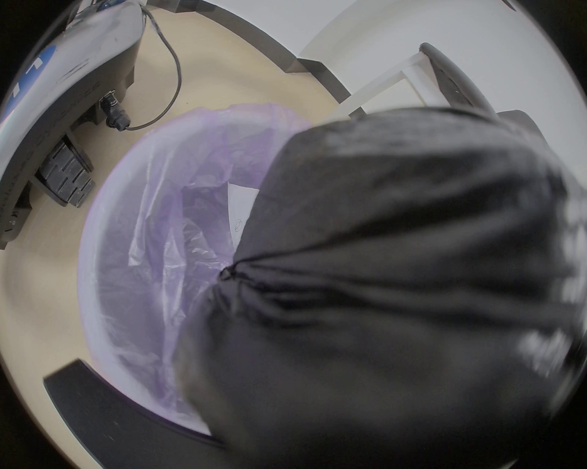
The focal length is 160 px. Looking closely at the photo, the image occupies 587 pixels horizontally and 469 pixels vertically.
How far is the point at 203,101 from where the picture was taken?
0.981ft

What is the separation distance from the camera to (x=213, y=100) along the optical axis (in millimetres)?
317

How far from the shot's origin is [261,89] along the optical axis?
42.8 cm

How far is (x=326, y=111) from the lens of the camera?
65.9 cm

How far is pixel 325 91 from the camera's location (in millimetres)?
727

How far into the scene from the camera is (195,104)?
0.285m

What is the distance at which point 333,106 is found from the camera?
0.718 metres

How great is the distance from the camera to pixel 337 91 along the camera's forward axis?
27.48 inches

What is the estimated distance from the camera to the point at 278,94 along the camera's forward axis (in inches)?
18.66
